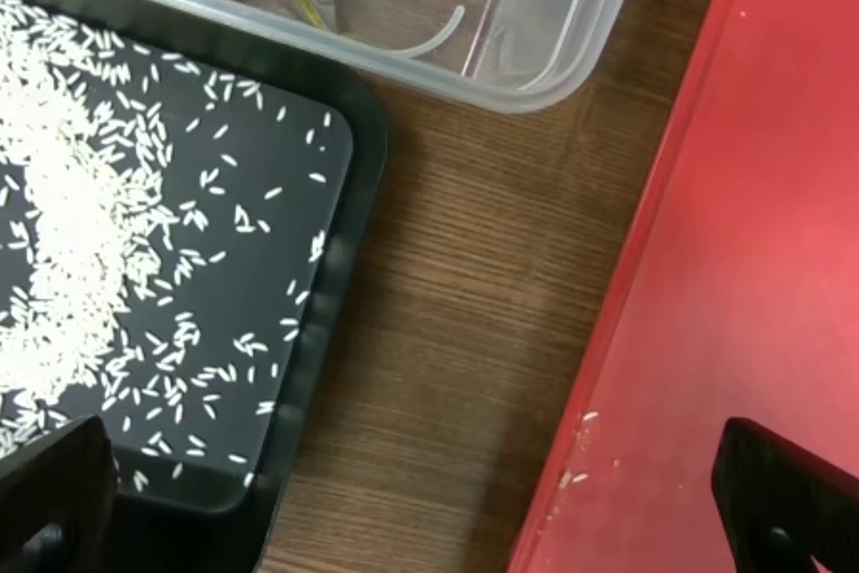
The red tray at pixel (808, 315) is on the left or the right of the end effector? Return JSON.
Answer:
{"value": "right"}
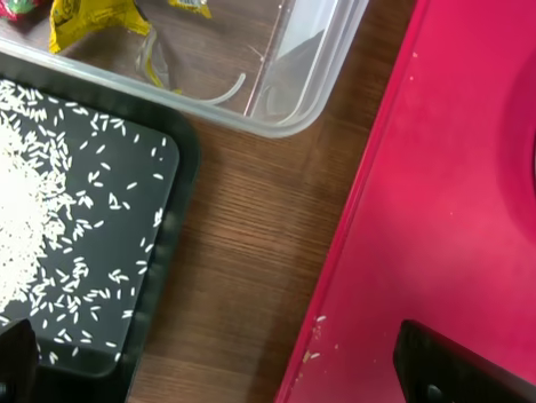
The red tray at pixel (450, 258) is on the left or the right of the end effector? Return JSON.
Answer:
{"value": "right"}
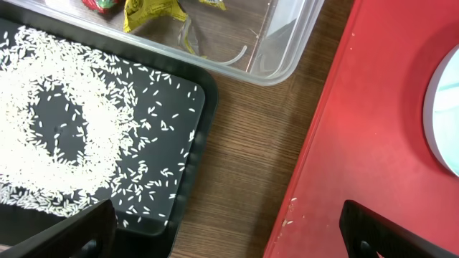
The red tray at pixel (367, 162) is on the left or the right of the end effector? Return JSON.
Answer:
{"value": "right"}
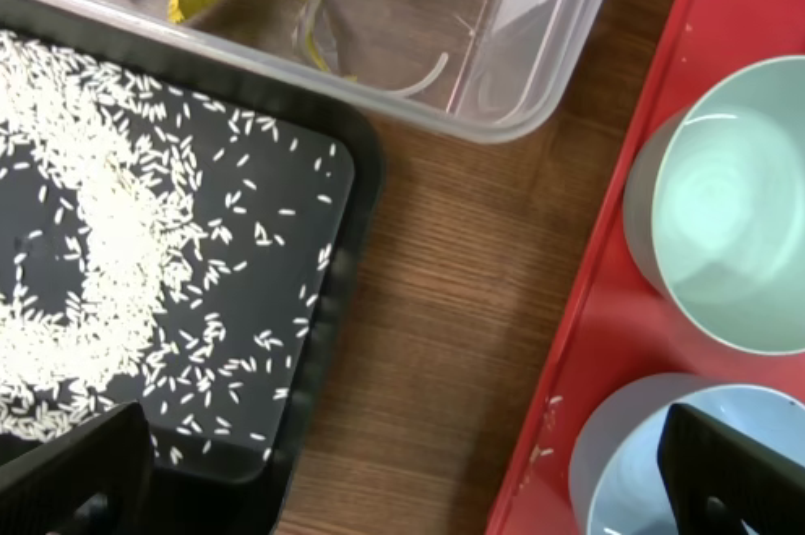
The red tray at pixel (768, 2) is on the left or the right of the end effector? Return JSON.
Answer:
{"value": "right"}
